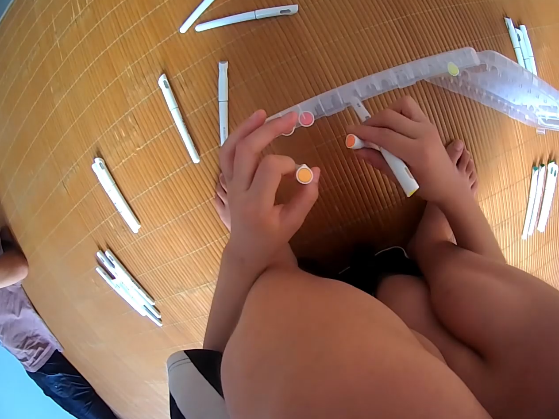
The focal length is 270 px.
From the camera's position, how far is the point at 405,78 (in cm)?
16.6

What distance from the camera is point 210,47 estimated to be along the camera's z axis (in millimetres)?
300

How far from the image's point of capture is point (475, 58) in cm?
15.1

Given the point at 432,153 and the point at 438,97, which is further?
the point at 438,97

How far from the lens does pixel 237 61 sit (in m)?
0.306

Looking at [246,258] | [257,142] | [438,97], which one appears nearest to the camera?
[257,142]

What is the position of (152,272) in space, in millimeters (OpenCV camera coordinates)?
(-228, 111, 434)

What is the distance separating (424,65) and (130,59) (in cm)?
37.1

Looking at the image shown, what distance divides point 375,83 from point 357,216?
0.744ft

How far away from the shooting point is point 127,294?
0.457 metres

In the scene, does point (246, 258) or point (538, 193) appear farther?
point (538, 193)

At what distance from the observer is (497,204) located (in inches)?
13.16

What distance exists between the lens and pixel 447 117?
306 millimetres

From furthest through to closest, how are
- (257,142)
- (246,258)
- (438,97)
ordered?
1. (438,97)
2. (246,258)
3. (257,142)

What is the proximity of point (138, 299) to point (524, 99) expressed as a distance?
0.702 m

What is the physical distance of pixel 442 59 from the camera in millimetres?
157

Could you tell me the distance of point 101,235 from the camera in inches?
16.67

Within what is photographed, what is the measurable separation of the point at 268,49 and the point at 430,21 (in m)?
0.225

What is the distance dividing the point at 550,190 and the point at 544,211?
43 mm

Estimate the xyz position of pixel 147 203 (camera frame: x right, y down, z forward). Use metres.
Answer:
(-0.204, -0.009, 0.384)

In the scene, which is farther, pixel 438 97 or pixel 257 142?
pixel 438 97

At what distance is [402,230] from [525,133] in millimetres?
275

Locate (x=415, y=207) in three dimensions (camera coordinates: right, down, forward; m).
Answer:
(0.201, -0.003, 0.366)
